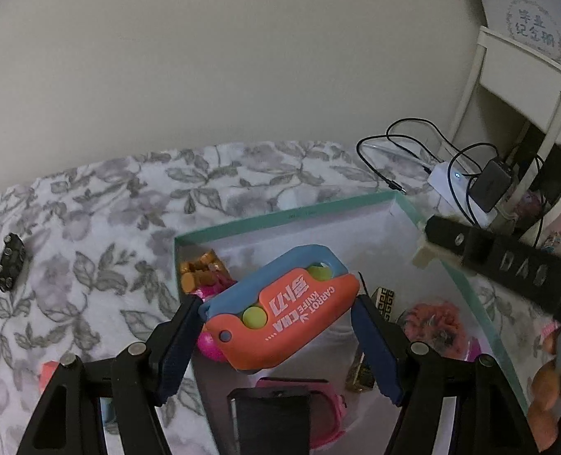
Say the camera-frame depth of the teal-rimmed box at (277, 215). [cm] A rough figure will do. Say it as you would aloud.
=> Twenty-two centimetres.
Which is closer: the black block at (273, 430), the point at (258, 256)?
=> The black block at (273, 430).
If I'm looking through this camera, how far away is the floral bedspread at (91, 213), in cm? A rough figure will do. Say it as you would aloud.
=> Twenty-four centimetres.
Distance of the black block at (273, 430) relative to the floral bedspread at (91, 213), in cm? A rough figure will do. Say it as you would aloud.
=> Twenty-nine centimetres.
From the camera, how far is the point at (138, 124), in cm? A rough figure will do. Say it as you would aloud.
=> Thirty-two centimetres.
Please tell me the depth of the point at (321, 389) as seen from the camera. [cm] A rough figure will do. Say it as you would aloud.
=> Thirteen centimetres.
